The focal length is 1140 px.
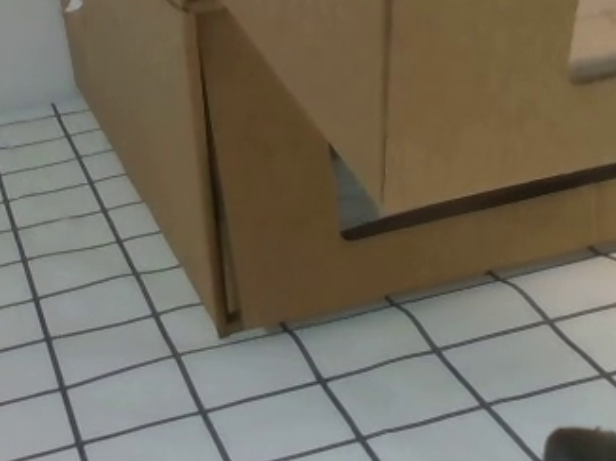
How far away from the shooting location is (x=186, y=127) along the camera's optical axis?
44.1 centimetres

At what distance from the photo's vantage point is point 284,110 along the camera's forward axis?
0.429 meters

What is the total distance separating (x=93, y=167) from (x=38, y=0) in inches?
5.48

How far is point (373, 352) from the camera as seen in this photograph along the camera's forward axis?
0.456 meters

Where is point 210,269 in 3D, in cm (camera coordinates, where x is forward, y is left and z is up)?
(45.8, 3.9, -1.6)

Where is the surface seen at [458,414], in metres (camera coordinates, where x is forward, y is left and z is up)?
(0.417, -0.054, -0.066)

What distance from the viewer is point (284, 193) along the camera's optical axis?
44.2 centimetres

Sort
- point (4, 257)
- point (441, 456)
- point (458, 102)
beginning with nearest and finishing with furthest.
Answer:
point (458, 102) → point (441, 456) → point (4, 257)

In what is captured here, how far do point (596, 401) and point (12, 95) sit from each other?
45.4cm

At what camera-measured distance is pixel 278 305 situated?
1.513ft

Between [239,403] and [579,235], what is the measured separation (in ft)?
0.556

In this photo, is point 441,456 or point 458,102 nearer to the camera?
point 458,102

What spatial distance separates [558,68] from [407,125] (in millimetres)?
37

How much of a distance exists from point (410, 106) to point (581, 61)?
44mm

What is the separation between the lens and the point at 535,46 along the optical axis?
26.8cm

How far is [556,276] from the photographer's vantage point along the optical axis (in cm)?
49.7

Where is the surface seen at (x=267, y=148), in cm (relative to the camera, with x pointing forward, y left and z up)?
(43.3, 1.5, 3.1)

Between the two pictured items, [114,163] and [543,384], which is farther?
[114,163]

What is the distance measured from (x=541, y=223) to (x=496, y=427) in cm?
11.4

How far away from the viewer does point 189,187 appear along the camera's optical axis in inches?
18.11

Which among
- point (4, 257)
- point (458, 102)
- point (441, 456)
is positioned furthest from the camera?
point (4, 257)

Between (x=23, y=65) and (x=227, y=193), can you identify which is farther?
(x=23, y=65)

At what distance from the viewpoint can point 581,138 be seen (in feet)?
0.939
